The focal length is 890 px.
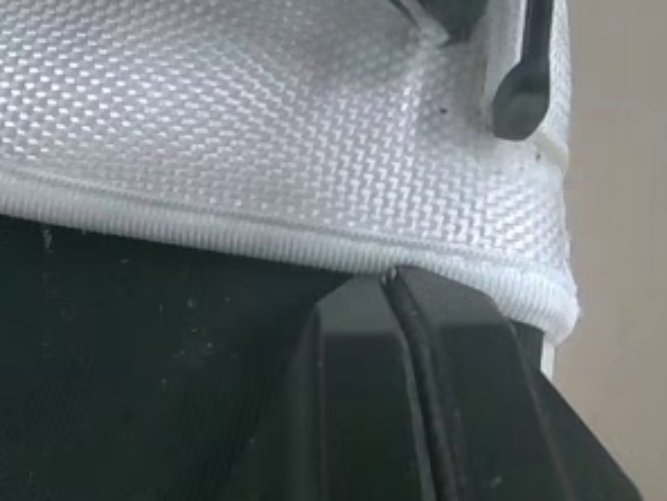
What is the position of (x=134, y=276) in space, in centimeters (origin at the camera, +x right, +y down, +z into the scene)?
(-2.2, 0.3, 9.9)

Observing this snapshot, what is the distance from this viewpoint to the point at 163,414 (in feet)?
0.308

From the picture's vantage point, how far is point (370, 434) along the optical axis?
63mm

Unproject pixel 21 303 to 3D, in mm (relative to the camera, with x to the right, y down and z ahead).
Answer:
(-35, 6, 99)

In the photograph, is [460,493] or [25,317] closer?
[460,493]

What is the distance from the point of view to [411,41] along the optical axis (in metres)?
0.104

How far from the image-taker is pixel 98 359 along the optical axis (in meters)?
0.097

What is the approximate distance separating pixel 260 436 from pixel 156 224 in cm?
3.8

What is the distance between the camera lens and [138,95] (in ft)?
0.340

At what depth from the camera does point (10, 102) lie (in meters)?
0.105

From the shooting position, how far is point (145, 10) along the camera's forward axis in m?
0.108

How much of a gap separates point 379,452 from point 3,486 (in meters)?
0.049

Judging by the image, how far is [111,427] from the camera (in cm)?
9.4

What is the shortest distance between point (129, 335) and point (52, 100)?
30 millimetres

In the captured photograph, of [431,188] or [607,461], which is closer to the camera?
[607,461]

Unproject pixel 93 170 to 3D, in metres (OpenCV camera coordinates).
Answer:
(-0.027, -0.009, 0.101)

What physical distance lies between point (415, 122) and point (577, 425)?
0.148 ft

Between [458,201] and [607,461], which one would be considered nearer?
[607,461]

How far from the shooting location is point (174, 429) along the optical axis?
93 millimetres

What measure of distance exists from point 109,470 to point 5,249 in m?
0.029
